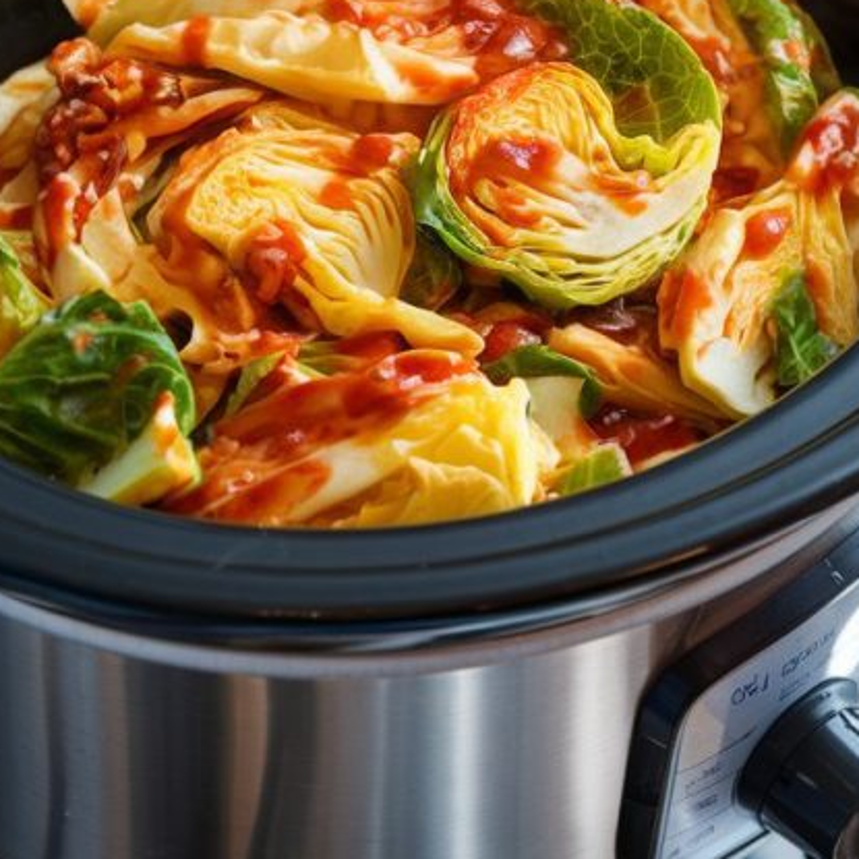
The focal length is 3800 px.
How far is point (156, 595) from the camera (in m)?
0.765
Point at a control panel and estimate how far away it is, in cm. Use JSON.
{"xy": [789, 711], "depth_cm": 86.3}
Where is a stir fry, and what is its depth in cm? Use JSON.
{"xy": [398, 218], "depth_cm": 90.6}
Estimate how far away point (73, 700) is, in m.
0.828
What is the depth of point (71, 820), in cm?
86.6
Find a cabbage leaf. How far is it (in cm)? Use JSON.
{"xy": [570, 179], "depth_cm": 90.2}
